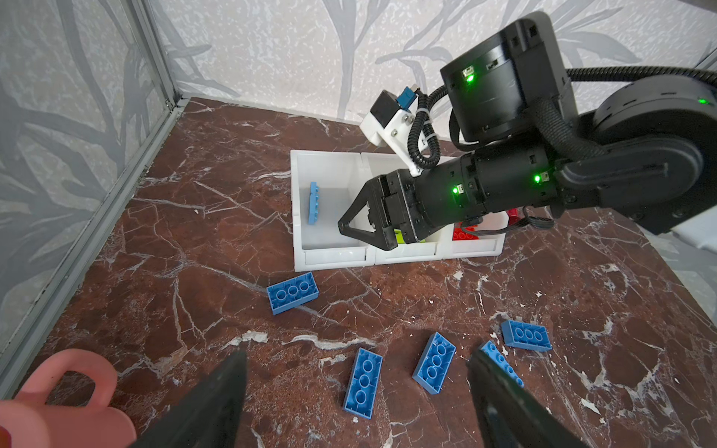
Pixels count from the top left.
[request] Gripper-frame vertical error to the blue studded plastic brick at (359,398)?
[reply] down 22.1 centimetres
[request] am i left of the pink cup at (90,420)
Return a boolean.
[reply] false
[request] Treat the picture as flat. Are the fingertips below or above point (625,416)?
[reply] above
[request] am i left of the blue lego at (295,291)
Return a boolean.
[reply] false
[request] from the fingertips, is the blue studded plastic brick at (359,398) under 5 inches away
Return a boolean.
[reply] false
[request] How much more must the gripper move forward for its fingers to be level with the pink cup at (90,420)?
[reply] 6.2 centimetres
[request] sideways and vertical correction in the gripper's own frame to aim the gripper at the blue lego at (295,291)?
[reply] left 8.4 centimetres; down 15.2 centimetres
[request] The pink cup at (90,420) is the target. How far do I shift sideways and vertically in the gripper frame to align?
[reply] left 22.6 centimetres; down 15.0 centimetres
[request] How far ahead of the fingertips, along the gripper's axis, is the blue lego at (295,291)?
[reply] 21.6 centimetres
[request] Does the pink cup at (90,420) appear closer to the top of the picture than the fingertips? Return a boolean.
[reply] false
